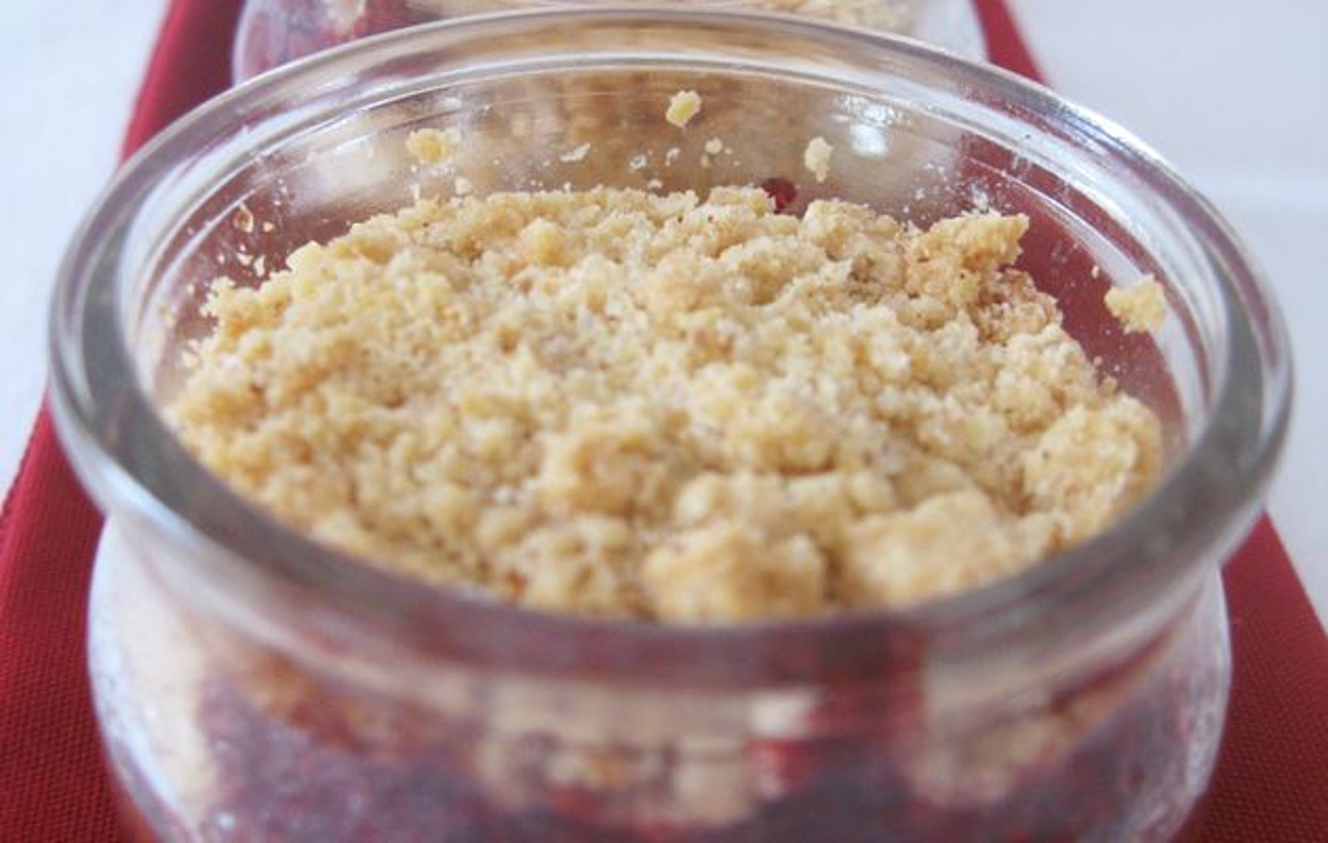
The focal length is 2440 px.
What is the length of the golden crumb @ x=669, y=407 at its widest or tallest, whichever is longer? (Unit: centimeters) 7.0 centimeters
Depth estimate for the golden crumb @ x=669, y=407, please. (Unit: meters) 0.174 meters
